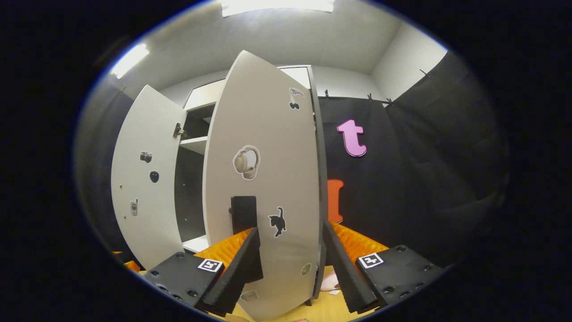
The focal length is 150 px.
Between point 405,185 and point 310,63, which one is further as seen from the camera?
point 310,63

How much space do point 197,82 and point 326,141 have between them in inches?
69.27

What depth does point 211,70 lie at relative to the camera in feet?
4.143

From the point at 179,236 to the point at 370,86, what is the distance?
249.6 cm

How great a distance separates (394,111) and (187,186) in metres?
1.497

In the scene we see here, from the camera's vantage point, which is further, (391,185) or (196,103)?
(391,185)

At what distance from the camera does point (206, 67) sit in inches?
46.34

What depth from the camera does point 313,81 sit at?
0.386m

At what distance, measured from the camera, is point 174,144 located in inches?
16.41

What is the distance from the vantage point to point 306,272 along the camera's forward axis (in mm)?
253

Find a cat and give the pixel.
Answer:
(278,221)

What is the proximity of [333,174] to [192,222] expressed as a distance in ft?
2.674

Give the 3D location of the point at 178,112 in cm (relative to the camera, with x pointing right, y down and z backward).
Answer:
(-43.5, -23.5, -41.7)

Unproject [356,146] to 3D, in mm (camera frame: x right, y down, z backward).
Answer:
(459, -134, -852)

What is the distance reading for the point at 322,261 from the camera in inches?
11.37

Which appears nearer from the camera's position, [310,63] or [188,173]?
[188,173]

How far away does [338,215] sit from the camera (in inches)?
30.03

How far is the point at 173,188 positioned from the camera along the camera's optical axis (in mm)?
412
